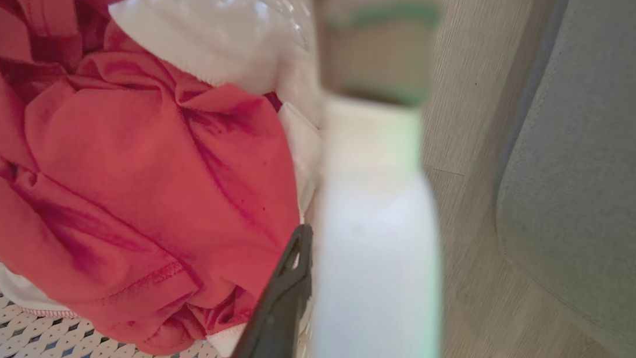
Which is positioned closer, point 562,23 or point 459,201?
point 562,23

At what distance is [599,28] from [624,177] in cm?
12.7

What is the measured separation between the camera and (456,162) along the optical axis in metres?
0.390

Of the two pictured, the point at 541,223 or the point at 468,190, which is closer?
the point at 541,223

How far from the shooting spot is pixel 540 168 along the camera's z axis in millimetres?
232

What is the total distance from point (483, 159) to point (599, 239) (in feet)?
0.744

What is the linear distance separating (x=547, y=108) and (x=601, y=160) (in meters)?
0.078

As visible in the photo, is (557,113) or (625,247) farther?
(557,113)

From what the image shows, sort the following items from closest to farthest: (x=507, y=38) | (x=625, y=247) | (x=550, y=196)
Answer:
(x=625, y=247) < (x=550, y=196) < (x=507, y=38)

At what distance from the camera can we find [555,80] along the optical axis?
9.54 inches

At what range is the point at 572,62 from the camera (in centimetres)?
22.8

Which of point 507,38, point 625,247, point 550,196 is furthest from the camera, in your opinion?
point 507,38

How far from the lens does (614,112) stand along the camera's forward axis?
0.182 m

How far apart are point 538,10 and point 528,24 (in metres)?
0.020

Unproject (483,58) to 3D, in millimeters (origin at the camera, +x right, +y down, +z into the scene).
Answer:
(213, -155, 365)

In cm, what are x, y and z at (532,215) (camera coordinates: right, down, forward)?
(17.3, 2.9, 22.7)

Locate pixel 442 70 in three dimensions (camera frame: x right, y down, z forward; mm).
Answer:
(163, -142, 373)

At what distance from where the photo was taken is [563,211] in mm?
201

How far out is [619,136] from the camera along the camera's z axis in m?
0.174

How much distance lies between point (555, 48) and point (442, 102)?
0.137m

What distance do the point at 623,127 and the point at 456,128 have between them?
0.213 meters

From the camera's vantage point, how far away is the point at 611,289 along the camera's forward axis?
158mm

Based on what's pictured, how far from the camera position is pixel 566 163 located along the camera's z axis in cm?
20.8
